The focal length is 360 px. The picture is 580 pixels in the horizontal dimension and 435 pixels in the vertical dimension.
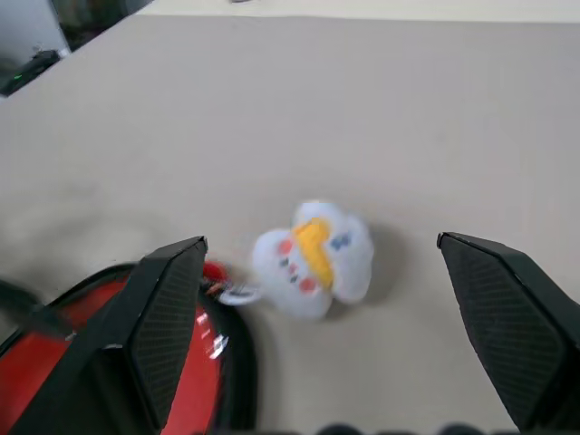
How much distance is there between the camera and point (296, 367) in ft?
0.583

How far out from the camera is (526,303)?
67 millimetres

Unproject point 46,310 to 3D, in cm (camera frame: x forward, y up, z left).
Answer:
(20.5, -5.4, 13.8)

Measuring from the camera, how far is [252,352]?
7.22 inches

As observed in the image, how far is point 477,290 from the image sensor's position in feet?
0.279

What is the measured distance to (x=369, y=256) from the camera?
18.1cm

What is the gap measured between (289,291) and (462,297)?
0.101 m

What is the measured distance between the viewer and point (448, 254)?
0.335 feet

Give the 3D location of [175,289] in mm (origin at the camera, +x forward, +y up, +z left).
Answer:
(78, -16, 24)

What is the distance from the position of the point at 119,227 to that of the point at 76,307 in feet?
0.248

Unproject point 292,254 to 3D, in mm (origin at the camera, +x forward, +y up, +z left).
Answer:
(185, -19, -3)

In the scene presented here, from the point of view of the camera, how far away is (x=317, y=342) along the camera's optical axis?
7.14 inches

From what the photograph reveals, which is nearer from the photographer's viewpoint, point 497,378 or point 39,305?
point 497,378

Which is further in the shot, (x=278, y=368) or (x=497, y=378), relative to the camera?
(x=278, y=368)

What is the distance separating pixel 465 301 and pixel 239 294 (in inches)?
5.46

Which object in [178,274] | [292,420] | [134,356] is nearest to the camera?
[134,356]

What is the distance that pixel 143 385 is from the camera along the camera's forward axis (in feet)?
0.206

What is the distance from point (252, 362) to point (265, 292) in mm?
36

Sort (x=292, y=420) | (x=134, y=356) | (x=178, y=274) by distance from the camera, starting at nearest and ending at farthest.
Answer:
1. (x=134, y=356)
2. (x=178, y=274)
3. (x=292, y=420)

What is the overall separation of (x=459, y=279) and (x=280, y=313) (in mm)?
118

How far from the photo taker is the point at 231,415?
6.18 inches

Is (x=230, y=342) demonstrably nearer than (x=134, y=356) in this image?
No

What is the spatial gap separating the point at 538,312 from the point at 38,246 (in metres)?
0.326
